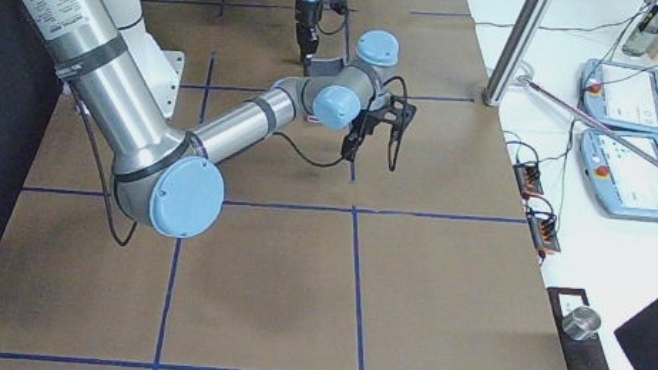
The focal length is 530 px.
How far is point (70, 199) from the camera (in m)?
1.25
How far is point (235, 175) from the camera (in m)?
1.29
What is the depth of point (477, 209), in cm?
123.5
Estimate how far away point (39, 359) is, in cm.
103.1
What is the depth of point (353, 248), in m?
1.18
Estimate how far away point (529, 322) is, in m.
1.08
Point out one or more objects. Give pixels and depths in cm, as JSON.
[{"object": "small metal cup", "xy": [583, 323], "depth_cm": 108.3}, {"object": "reacher grabber stick", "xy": [524, 73], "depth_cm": 166.0}]
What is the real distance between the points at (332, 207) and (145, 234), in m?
0.44
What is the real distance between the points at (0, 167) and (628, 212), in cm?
160.5
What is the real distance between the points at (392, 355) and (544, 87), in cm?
108.3
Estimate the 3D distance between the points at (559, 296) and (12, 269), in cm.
118.8
